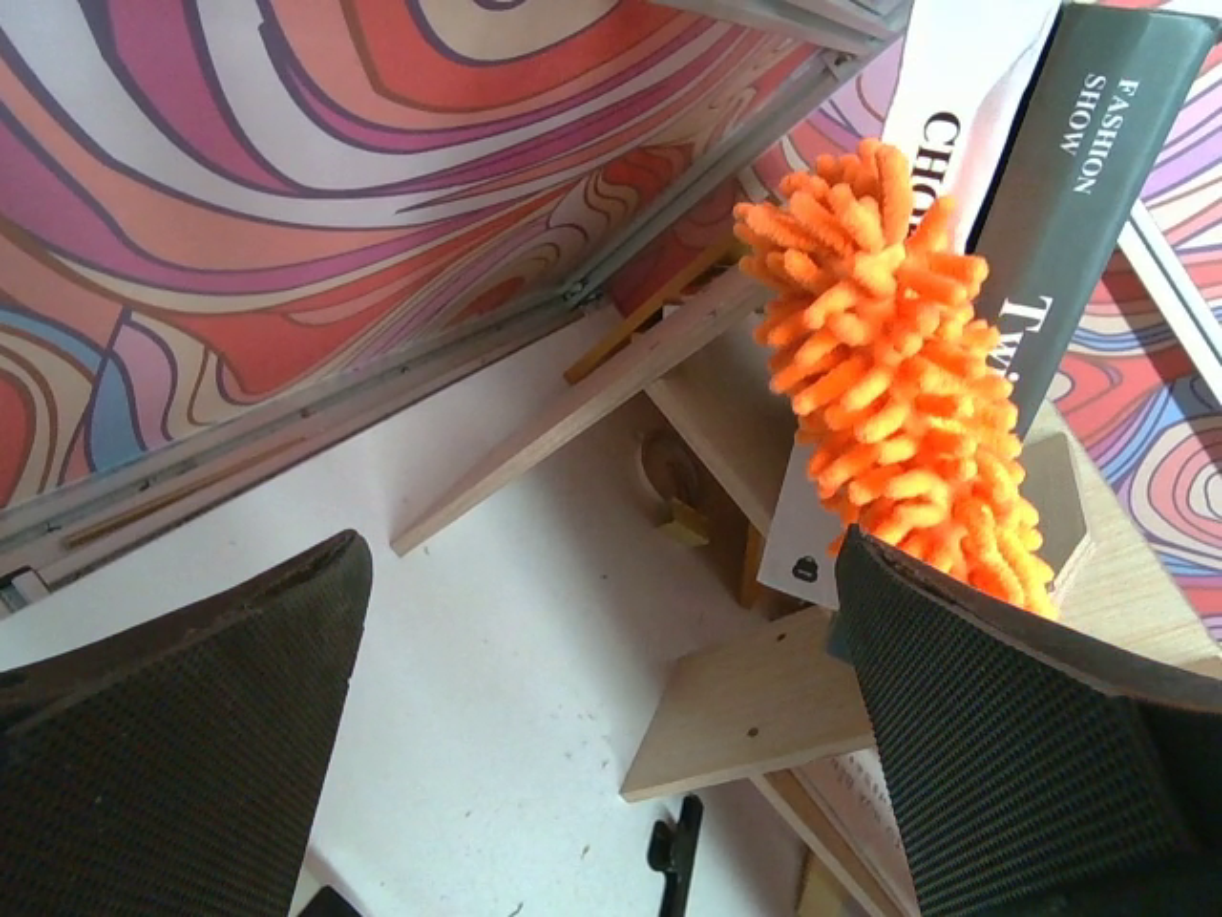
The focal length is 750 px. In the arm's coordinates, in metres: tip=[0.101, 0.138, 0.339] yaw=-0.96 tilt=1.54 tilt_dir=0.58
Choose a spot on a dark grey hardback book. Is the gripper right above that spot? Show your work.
Dark grey hardback book: pixel (1117, 71)
Going straight down, the gripper lands at: (120, 816)
Gap right in the image ≈ 0.079 m
Gap up in the image ≈ 0.127 m
Image right, in the arm's axes = (cos(yaw), sin(yaw)) = (cos(-0.96), sin(-0.96)) = (0.574, -0.819)
Image up, in the arm's axes = (-sin(yaw), cos(yaw)) = (0.819, 0.574)
Move = gap right × image right + gap up × image up = 0.079 × (0.574, -0.819) + 0.127 × (0.819, 0.574) = (0.149, 0.008) m
Target = tip + move = (0.101, 0.138) + (0.149, 0.008) = (0.250, 0.146) m
Length of the move = √(0.149² + 0.008²) = 0.149 m
Lined up (within 0.02 m)? 0.149 ≥ 0.02, so no
